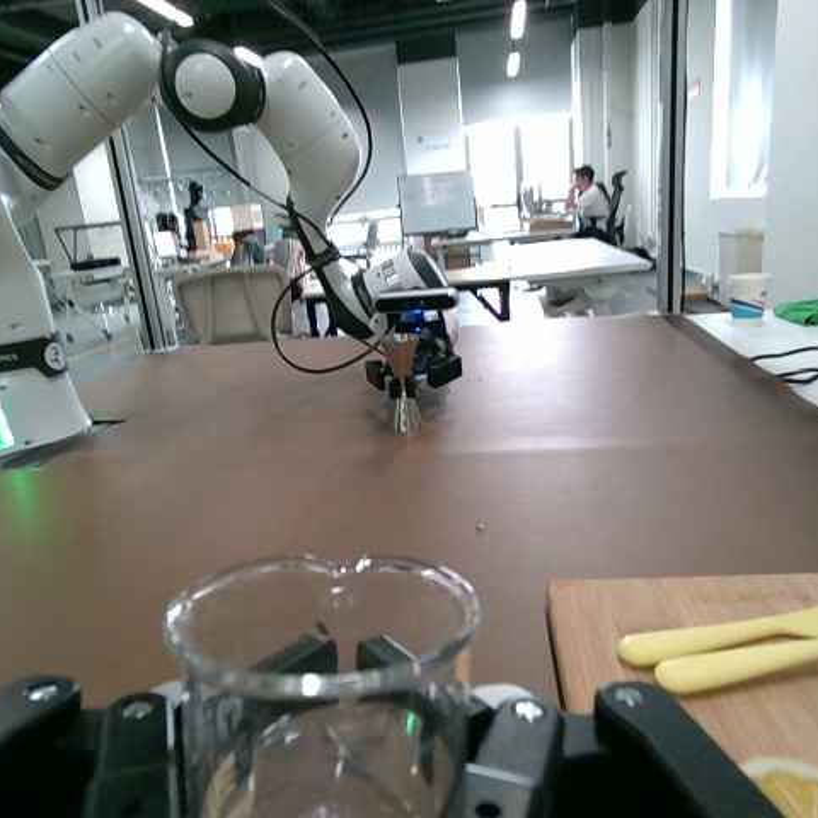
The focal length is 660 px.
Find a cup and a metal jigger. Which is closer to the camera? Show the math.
Cup: at (328, 682), depth: about 10.9 cm
Metal jigger: at (399, 345), depth: about 80.0 cm
Depths: 10.9 < 80.0
Closer: cup
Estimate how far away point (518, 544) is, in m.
0.524
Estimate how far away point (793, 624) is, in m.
0.363
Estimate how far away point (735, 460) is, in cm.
63.5
